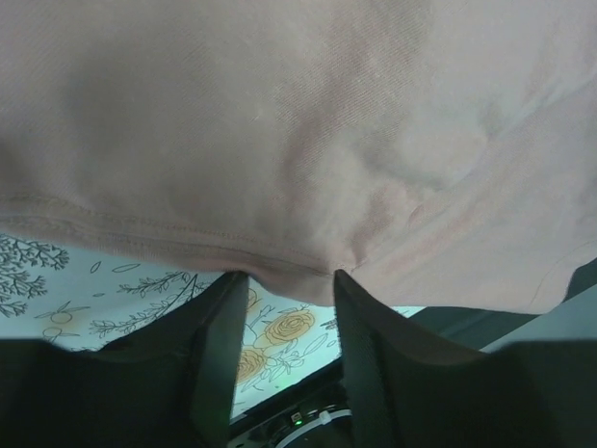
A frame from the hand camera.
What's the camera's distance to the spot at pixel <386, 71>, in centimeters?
about 10.5 cm

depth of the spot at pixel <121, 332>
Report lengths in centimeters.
about 15.2 cm

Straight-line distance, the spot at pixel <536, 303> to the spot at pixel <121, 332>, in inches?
about 10.8 in

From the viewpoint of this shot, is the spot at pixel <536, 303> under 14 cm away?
no

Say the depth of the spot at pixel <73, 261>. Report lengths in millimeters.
about 121 mm

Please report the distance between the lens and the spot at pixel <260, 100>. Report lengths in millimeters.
about 105 mm

